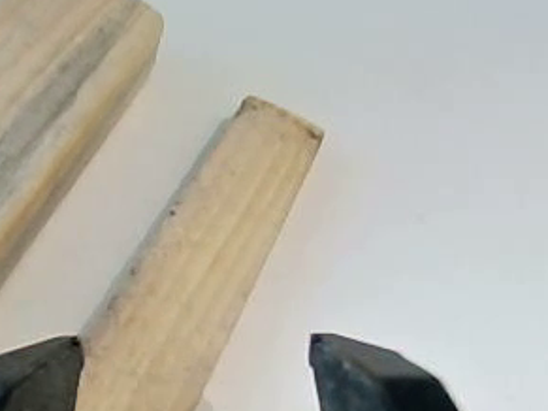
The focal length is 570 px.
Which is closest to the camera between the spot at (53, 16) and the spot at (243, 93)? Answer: the spot at (53, 16)
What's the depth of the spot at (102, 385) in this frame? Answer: ~0.105 metres
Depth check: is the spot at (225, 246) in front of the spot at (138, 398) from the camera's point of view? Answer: no
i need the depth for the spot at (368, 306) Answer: ~0.155 metres
